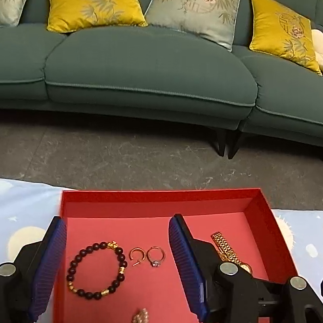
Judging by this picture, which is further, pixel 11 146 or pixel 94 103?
pixel 11 146

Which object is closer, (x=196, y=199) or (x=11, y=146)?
(x=196, y=199)

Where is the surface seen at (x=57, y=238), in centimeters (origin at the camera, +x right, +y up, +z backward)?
(-4.7, -3.6, -10.2)

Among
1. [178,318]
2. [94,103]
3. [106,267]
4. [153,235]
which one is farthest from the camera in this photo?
[94,103]

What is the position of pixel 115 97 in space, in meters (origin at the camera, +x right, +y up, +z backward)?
(-0.136, 0.199, -0.729)

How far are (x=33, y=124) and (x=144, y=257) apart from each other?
3.059 ft

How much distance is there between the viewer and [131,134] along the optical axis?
1033 millimetres

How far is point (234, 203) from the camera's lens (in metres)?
0.306

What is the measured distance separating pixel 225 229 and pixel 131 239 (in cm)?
12.3

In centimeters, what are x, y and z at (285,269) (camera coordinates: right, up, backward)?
(14.6, -11.9, -23.3)

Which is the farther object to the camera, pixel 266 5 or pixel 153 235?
pixel 266 5

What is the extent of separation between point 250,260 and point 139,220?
0.486 feet

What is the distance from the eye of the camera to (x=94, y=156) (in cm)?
90.2

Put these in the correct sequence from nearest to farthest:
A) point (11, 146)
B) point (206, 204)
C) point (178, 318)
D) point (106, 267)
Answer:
point (178, 318)
point (106, 267)
point (206, 204)
point (11, 146)

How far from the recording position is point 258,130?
913mm

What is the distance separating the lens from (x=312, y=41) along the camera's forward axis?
3.394 feet

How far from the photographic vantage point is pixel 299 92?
82.4 centimetres

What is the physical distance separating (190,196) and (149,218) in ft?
0.184

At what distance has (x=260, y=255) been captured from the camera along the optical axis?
0.280m

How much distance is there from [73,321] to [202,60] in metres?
0.819

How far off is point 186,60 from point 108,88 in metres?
0.282

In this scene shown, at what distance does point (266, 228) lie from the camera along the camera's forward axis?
28.0cm

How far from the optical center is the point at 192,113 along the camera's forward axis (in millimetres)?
833
